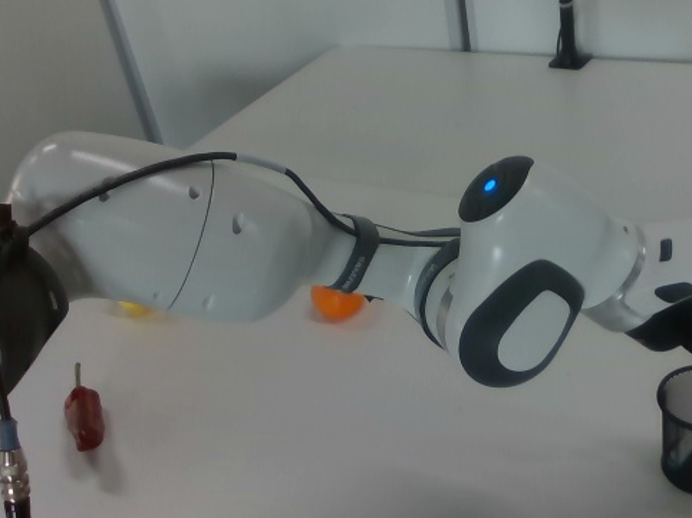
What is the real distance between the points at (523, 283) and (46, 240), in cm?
33.2
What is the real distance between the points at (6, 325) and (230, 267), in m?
0.13
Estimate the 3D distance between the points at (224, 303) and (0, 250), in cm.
13.8
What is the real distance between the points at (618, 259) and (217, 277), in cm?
31.6
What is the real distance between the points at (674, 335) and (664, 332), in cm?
1.0
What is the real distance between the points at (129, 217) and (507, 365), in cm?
29.9
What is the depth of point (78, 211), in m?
0.53
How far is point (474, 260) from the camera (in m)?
0.67
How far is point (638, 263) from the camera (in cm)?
70.6
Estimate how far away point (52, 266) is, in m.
0.53
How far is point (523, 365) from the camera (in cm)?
67.8
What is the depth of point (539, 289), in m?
0.66
